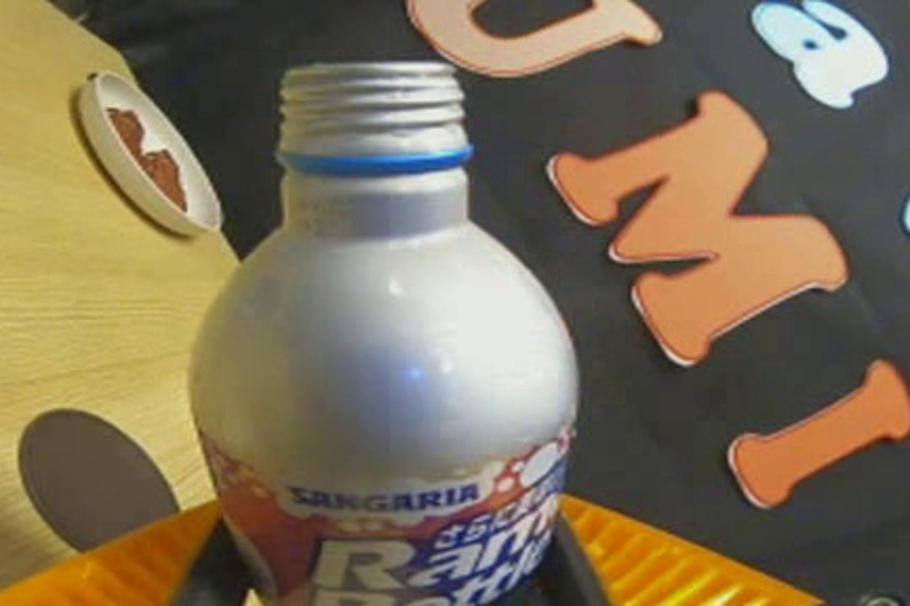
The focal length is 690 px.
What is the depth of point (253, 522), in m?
0.104
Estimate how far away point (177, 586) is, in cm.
10.1
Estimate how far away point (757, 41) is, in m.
0.740
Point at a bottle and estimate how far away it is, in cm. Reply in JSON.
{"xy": [380, 369], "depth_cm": 8.9}
